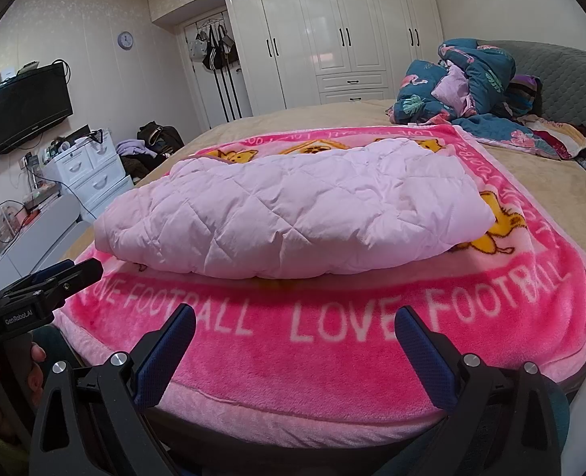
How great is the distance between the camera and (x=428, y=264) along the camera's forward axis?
0.877 feet

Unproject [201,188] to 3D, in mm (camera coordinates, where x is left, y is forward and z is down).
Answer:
(129, 326, -69)

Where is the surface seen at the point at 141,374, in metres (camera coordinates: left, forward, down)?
(0.052, 0.063, 0.047)

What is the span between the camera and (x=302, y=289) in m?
0.282

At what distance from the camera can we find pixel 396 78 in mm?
2159

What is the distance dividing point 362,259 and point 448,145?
56.3 centimetres

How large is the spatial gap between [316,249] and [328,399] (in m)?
0.144

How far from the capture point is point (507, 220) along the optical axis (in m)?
0.285

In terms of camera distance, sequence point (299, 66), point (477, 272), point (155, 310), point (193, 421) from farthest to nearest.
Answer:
point (299, 66), point (155, 310), point (477, 272), point (193, 421)

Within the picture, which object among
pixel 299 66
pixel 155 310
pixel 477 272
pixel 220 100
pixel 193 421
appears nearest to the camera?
pixel 193 421

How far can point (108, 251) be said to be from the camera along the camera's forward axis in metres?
0.319

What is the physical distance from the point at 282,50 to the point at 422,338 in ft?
9.540

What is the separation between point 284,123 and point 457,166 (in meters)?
1.171

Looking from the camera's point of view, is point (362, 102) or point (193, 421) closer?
point (193, 421)

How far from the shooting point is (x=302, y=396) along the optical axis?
18.7cm

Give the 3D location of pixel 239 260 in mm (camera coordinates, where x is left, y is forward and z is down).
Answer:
(59, 269, 25)

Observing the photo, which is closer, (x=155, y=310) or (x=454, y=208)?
(x=454, y=208)

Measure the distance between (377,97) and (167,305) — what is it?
9.439ft

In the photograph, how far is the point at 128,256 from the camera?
1.010ft

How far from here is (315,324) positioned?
9.53 inches

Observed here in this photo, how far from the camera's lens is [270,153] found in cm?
74.2

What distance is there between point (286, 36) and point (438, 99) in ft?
6.927

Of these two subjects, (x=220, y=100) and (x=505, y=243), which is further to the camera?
(x=220, y=100)
